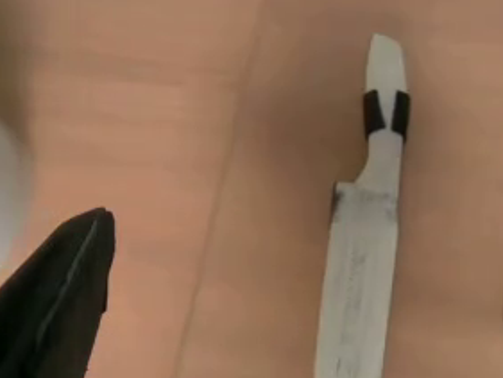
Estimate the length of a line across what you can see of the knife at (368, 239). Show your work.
Physical size ≈ 4.5 cm
Edges: (329, 235), (395, 243)
Size in pixels = sqrt((395 - 329)^2 + (243 - 235)^2) = 66 px
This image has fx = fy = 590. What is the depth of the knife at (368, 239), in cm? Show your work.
Depth = focal length * physical size / size in pixels = 590 * 4.5 / 66 = 40.2 cm
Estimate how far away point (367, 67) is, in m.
0.444
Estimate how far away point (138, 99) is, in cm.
45.3
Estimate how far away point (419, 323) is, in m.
0.378
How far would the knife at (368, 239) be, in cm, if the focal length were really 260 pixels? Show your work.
Depth = focal length * physical size / size in pixels = 260 * 4.5 / 66 = 17.7 cm
